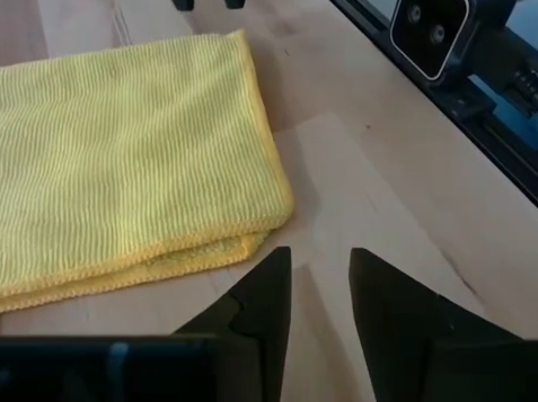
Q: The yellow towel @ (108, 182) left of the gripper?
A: Yep
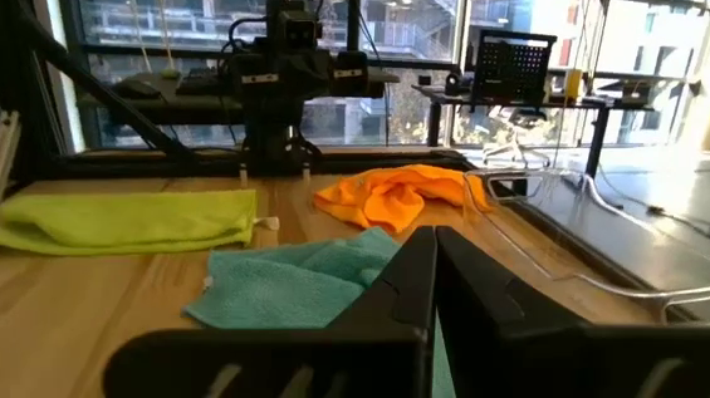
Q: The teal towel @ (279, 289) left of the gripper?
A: Yep
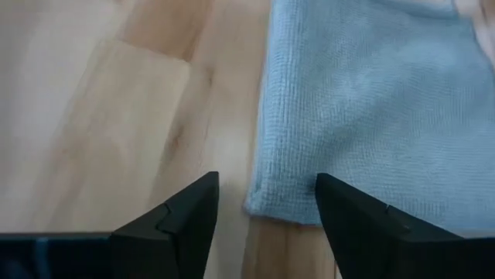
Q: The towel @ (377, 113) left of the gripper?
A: Nope
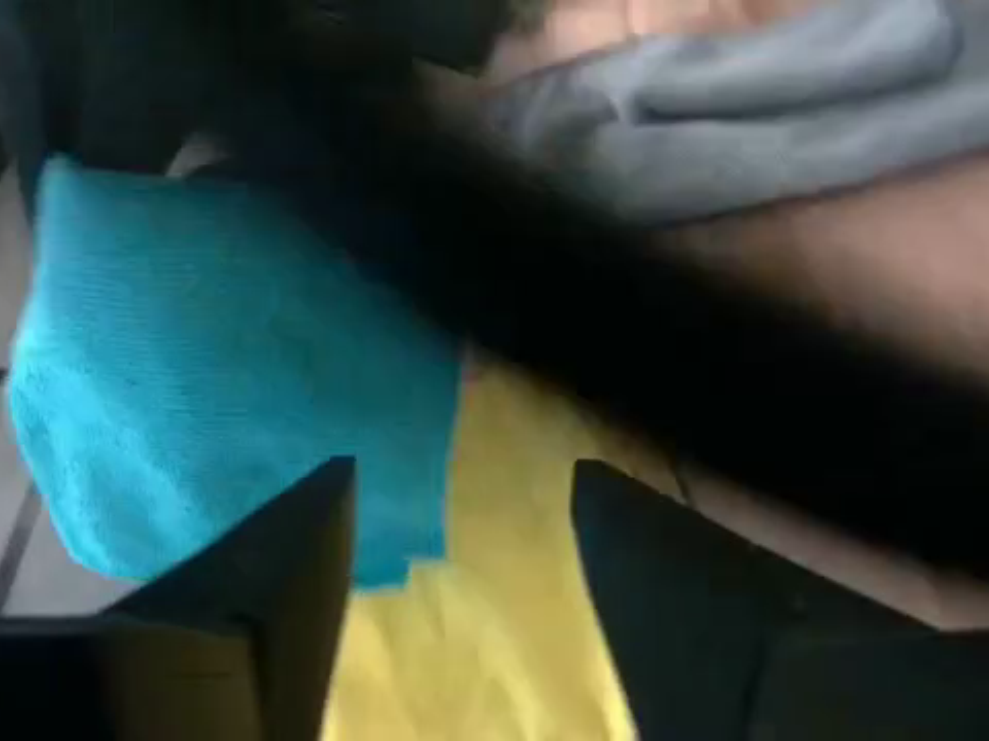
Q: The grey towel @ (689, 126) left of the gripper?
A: Nope
